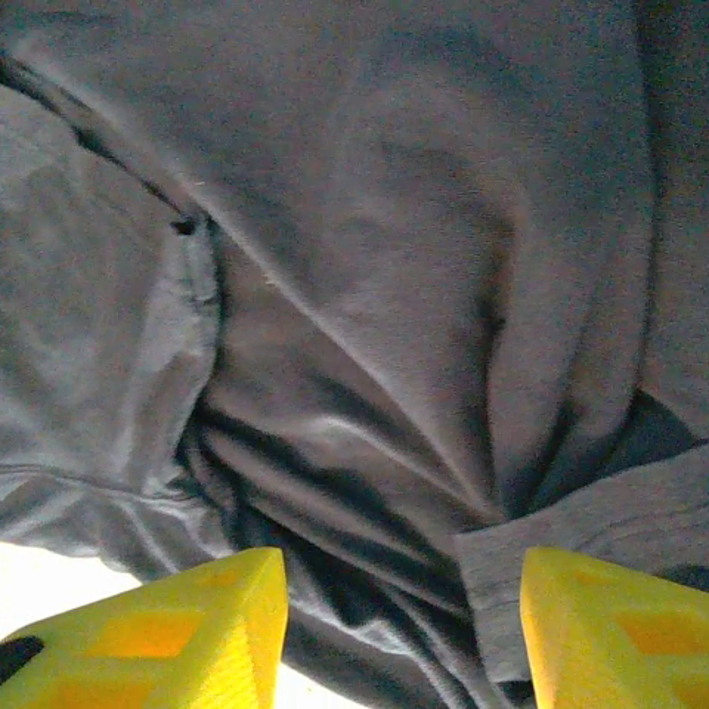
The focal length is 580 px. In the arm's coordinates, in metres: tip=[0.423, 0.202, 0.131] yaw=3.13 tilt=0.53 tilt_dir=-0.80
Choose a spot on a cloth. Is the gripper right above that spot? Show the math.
Cloth: at (409, 294)
Where the gripper would land: (519, 441)
Offset right in the picture ≈ -0.039 m
Offset up in the picture ≈ 0.048 m
Picture right, in the arm's axes = (cos(yaw), sin(yaw)) = (cos(3.13), sin(3.13)) = (-1.000, 0.012)
Picture up, in the arm's axes = (-sin(yaw), cos(yaw)) = (-0.012, -1.000)
Move = offset right × picture right + offset up × picture up = -0.039 × (-1.000, 0.012) + 0.048 × (-0.012, -1.000) = (0.038, -0.048) m
New position = tip + move = (0.423, 0.202) + (0.038, -0.048) = (0.461, 0.154) m
Distance to move = √(0.038² + (-0.048)²) = 0.061 m
Lined up (within 0.02 m)? 0.061 ≥ 0.02, so no
